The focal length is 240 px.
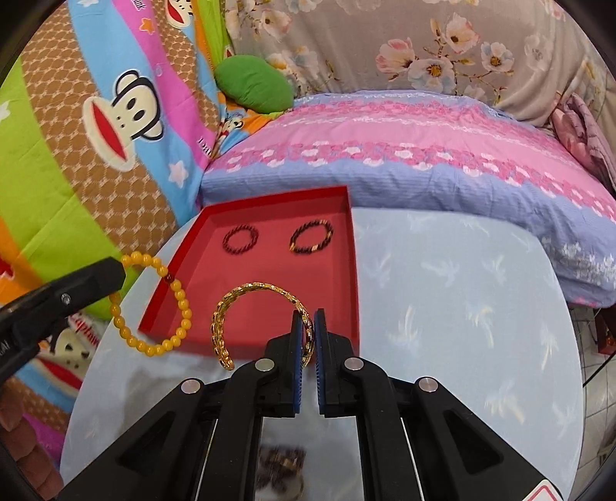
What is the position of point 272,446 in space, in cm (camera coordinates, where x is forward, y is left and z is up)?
(16.0, 3.2, -16.3)

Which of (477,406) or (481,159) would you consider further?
(481,159)

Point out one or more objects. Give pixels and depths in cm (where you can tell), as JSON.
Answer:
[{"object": "yellow bead bracelet", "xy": [154, 305]}, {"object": "red tray", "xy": [349, 248]}, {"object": "bench", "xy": [462, 308], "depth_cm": 21.3}, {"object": "gold chain bracelet", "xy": [231, 308]}]

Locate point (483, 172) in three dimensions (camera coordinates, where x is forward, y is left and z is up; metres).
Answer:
(0.334, -0.324, 0.160)

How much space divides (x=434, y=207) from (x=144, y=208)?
0.518m

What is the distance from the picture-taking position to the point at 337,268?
11.36 inches

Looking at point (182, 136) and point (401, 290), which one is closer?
point (401, 290)

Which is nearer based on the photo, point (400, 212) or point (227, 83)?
point (400, 212)

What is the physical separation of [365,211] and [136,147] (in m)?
0.440

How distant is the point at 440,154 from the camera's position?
39.6 cm

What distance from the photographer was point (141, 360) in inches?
9.29

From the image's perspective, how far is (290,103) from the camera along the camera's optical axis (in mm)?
821

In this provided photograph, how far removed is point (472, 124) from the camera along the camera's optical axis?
53.7 cm

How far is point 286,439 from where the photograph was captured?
0.163 metres

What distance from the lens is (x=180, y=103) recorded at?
1.395 ft

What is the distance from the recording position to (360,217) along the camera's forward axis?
35.0 centimetres

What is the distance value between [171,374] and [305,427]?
16.5 centimetres
